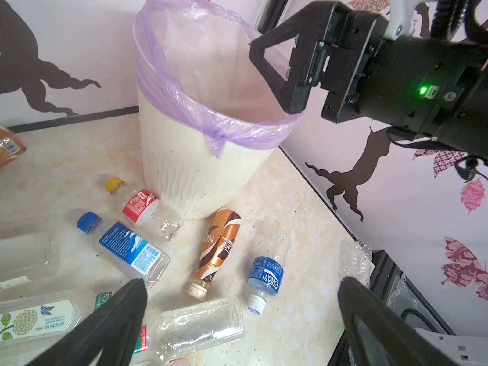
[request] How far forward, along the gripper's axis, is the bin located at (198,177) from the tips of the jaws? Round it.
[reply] 9 inches
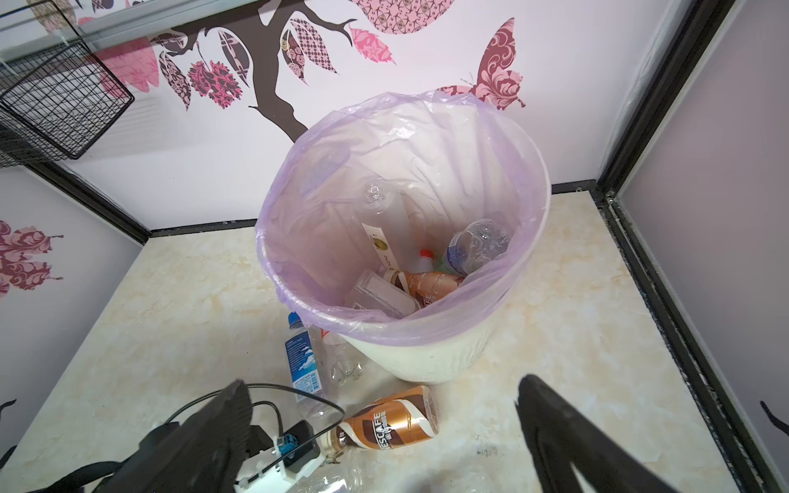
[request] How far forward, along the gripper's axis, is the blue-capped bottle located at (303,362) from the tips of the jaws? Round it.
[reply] 9 inches
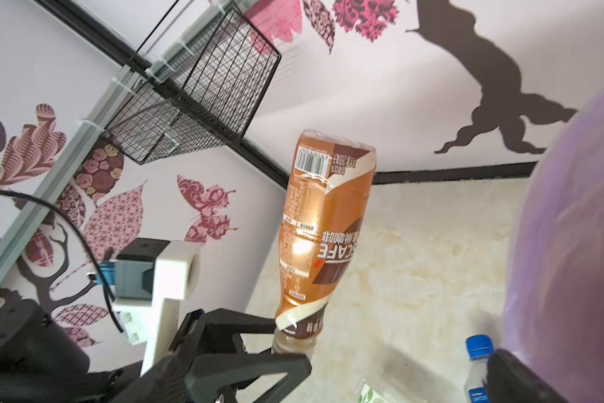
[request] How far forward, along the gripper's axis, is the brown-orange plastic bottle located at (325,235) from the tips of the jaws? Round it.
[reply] 4 inches
